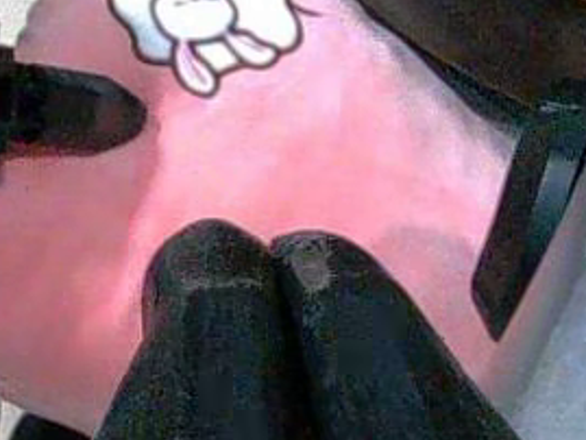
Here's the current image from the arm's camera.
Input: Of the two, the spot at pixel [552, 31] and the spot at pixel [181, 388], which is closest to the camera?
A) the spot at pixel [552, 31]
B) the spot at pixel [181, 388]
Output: B
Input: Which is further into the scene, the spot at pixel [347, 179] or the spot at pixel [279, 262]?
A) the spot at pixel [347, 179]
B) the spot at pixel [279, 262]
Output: A
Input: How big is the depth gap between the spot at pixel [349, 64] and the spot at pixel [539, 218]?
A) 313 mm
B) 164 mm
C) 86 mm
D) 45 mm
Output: B
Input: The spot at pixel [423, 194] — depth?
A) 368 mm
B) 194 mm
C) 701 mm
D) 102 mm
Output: A
